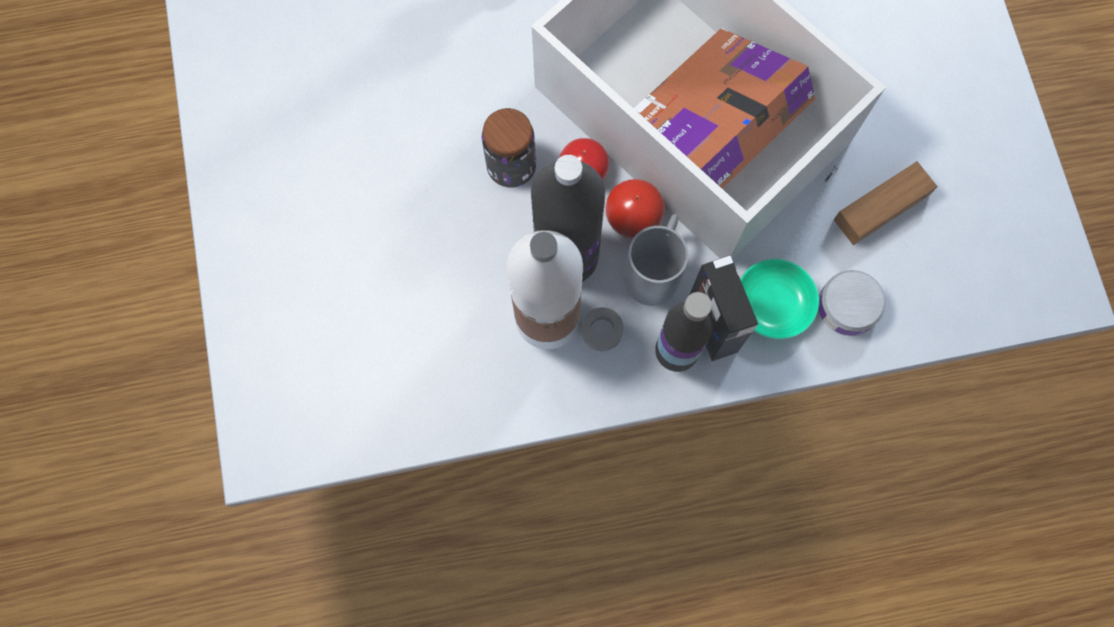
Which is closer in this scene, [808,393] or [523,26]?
[523,26]

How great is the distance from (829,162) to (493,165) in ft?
1.563

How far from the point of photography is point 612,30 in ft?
5.113

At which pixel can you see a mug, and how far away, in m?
[656,263], 1.464 m

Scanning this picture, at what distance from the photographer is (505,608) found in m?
2.003

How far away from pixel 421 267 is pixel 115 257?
102.0 centimetres

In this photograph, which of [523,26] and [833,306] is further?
[523,26]

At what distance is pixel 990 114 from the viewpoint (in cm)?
152.4

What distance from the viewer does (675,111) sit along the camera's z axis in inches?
56.54

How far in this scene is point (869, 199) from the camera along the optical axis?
1454 millimetres

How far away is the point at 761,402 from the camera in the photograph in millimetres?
2101

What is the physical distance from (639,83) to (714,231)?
0.272 meters

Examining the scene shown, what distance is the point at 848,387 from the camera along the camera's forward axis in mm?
2108

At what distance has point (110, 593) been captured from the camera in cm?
201.3

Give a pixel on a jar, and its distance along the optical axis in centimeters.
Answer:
(509, 147), 138.5 centimeters

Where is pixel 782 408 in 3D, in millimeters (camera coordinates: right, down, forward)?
(447, 189, 2098)

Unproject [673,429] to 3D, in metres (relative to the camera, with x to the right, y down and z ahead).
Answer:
(0.229, 0.229, 2.089)

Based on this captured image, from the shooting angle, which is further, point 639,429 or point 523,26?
point 639,429

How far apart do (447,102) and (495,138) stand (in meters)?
0.181
